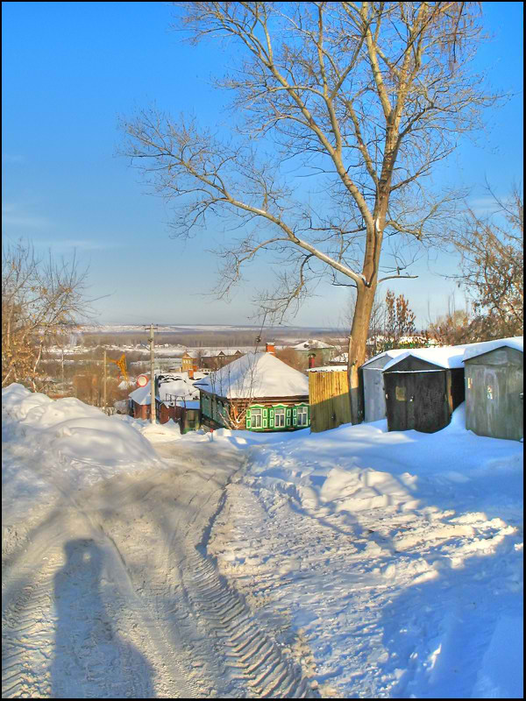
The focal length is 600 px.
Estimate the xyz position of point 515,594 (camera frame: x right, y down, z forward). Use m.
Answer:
(1.97, 1.91, 4.70)

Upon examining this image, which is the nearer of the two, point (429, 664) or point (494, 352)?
point (429, 664)

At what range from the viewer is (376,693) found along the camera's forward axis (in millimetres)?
3834

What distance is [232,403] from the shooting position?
3625cm

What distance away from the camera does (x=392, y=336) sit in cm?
4109

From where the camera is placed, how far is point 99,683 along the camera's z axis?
4.14 meters

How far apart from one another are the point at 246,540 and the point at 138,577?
59.4 inches

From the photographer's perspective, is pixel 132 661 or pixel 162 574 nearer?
pixel 132 661

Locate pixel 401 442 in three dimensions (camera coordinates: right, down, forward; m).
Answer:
(3.06, 2.02, 13.27)

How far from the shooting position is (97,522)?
8422 mm

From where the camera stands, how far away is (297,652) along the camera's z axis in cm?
447

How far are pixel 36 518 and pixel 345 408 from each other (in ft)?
44.4

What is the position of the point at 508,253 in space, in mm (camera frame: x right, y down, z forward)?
(6582, -2602, 16156)

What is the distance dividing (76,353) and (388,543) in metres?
23.0

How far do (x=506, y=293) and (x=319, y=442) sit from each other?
19.3ft

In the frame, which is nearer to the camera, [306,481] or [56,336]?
[306,481]

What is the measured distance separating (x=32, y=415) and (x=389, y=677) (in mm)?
10672

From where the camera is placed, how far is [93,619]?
17.1 feet

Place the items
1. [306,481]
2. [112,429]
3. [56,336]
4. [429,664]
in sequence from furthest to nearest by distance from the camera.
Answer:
[56,336], [112,429], [306,481], [429,664]

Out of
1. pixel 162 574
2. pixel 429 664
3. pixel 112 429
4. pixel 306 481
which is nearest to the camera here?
pixel 429 664

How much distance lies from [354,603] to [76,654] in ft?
7.48

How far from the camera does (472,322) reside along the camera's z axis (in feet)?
66.8

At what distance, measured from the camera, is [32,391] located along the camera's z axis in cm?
1756
